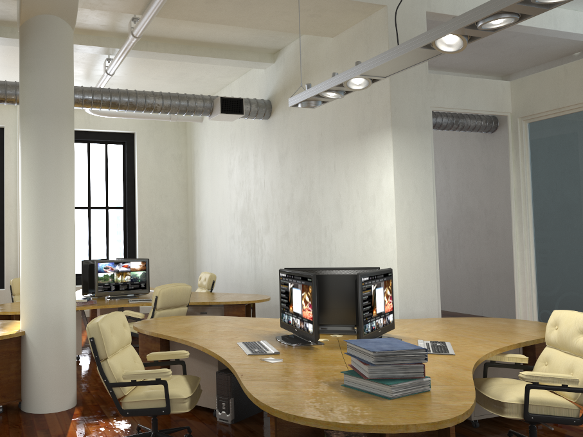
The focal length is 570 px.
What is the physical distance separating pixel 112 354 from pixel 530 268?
5295mm

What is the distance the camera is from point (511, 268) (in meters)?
11.1

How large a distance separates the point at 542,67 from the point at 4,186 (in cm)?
1021

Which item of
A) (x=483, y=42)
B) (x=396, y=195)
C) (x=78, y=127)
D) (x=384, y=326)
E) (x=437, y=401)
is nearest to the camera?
(x=437, y=401)

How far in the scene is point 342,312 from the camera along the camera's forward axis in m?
5.00

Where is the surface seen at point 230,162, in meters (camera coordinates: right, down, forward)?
(-1.12, -1.04, 10.49)

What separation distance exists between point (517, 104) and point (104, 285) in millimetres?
5795

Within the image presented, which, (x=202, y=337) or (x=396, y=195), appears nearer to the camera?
(x=202, y=337)

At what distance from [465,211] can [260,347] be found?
8672mm

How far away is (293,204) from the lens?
8482mm

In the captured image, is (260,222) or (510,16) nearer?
(510,16)

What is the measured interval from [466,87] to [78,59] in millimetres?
5599

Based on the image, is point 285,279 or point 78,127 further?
point 78,127

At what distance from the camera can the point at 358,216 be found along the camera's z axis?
7120mm

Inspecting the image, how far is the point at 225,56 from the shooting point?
856 cm

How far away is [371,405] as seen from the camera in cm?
287

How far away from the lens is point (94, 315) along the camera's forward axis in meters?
9.50

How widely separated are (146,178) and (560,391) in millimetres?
9742

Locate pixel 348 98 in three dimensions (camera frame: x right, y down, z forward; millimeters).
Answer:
(691, -1495, 7281)

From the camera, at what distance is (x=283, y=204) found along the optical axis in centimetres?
875

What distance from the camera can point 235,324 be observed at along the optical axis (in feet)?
18.0

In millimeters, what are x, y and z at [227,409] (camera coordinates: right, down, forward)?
(-544, 1620, 4827)

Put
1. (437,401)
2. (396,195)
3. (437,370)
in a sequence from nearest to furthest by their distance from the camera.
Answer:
(437,401)
(437,370)
(396,195)
